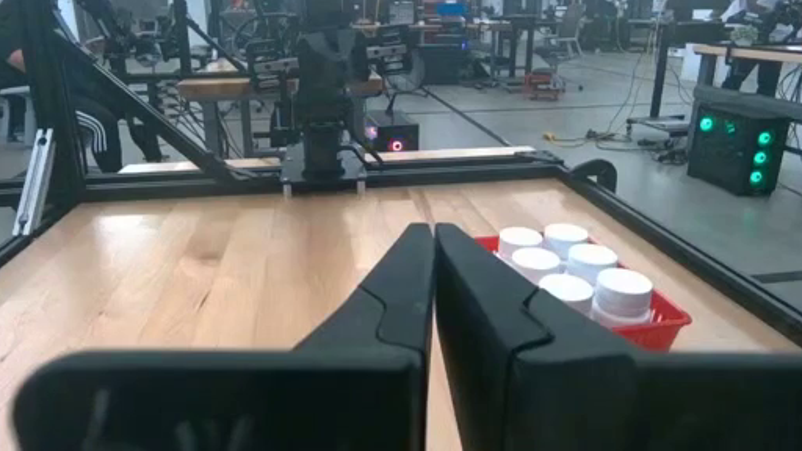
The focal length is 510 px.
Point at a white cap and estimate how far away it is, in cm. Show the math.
Position in the image: (531, 257)
Edge pixels: (512, 256), (559, 261)
Size in pixels = √((559 - 512)² + (261 - 256)²) = 47 px
Actual size ≈ 3.5 cm
Depth = focal length × actual size / size in pixels = 510 × 3.5 / 47 = 38.0 cm
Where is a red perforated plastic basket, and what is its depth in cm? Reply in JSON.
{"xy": [653, 334], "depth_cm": 33.3}
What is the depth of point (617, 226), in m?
0.628
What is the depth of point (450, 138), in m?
3.912
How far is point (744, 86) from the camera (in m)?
3.687
